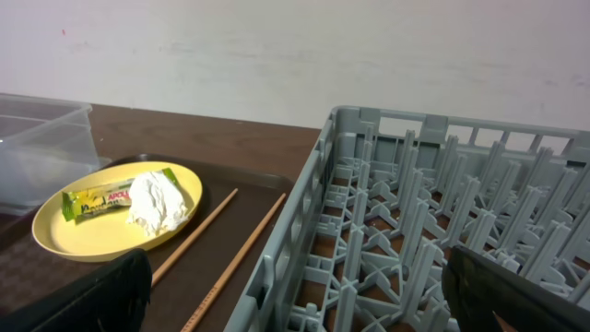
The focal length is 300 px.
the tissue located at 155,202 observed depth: 35.2 centimeters
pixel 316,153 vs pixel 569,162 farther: Pixel 569,162
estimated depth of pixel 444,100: 52.6 centimeters
